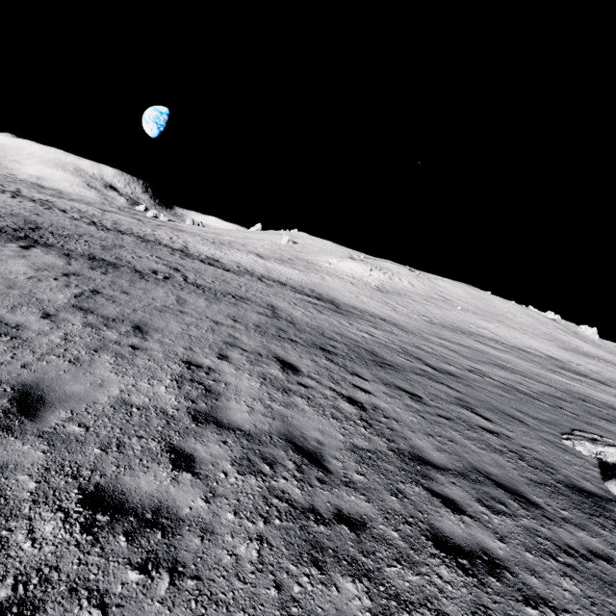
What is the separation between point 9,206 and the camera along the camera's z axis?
82.9ft

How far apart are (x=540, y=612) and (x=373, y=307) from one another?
31239mm

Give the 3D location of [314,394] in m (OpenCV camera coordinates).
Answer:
(0.15, 2.12, 7.59)

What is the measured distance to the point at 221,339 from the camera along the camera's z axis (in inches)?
375

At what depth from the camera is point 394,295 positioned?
46.5m

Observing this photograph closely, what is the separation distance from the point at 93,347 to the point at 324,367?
6.18 metres

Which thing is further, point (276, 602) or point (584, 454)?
point (584, 454)

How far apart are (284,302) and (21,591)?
59.0ft

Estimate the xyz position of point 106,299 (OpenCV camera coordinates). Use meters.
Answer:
(-6.48, -0.26, 9.89)

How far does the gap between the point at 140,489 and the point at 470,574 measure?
3.95 m

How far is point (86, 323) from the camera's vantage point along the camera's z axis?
7.61 meters

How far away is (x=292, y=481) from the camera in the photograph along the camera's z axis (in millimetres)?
4320

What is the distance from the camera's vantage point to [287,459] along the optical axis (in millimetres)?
4793

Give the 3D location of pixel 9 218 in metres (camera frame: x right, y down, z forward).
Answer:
(-19.10, -5.75, 19.69)

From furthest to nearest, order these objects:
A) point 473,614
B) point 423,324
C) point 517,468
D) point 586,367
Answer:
1. point 586,367
2. point 423,324
3. point 517,468
4. point 473,614

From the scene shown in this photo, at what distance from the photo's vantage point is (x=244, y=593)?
271 centimetres

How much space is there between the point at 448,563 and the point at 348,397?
448cm

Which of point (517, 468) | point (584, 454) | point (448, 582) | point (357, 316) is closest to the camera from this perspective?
point (448, 582)

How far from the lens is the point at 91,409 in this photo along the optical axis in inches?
182

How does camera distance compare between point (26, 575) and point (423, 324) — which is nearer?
point (26, 575)

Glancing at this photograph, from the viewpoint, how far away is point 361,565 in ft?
10.9

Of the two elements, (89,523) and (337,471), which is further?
(337,471)

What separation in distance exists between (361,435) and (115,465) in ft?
14.2
